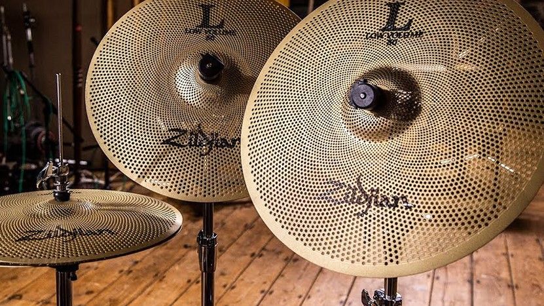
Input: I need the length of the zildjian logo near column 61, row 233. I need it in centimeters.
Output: around 14.6 cm
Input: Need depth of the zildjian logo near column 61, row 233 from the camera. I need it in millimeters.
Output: around 1292 mm
